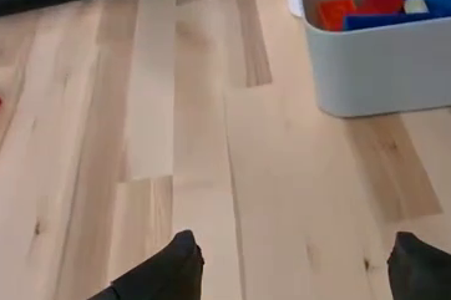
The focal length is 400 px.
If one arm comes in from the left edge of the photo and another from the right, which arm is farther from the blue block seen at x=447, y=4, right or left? Left.
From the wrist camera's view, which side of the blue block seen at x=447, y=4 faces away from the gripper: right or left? Right.
